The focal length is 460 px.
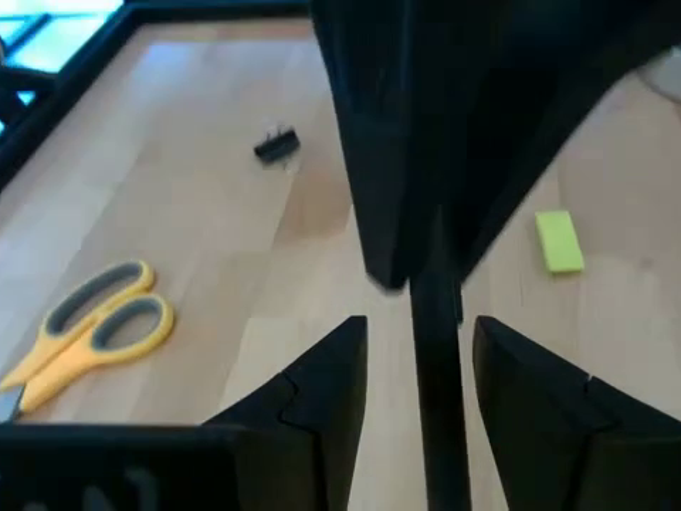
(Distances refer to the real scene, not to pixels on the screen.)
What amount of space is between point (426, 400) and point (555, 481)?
0.04 metres

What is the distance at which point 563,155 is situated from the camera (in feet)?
1.05

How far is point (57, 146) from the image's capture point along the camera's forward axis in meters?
0.42

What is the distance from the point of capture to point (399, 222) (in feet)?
0.32

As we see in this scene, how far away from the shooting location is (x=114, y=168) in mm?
389

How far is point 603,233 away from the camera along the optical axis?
0.905 feet

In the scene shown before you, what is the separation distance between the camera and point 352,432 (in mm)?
84

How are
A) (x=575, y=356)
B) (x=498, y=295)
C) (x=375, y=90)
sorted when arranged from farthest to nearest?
(x=498, y=295) → (x=575, y=356) → (x=375, y=90)

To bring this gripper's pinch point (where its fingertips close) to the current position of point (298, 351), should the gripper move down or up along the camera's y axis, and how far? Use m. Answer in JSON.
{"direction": "down", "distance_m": 0.034}

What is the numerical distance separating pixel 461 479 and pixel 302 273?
20.2 centimetres

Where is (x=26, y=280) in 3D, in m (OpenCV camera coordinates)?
(-0.212, 0.017, 0.328)

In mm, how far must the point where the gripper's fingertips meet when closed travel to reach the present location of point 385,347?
149

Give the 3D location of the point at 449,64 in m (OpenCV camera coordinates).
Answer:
(0.019, -0.033, 0.078)

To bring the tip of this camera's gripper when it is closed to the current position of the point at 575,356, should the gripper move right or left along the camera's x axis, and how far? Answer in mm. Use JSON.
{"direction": "right", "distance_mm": 105}

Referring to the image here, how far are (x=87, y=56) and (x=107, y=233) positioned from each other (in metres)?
0.24

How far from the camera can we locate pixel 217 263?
31.0 cm

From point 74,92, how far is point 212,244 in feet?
0.85

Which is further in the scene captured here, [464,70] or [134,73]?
[134,73]

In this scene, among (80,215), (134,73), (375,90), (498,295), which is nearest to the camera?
(375,90)

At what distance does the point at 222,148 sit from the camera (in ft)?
1.26

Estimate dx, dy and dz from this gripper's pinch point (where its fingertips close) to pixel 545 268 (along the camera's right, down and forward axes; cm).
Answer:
(10.4, -1.2, 15.9)

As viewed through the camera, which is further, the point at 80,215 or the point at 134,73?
the point at 134,73

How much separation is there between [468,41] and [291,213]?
25.7 cm

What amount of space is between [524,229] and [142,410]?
0.25m

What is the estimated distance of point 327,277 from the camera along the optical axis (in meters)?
0.29

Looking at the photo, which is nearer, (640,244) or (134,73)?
(640,244)

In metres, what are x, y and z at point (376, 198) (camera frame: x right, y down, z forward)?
(0.008, -0.013, 0.102)
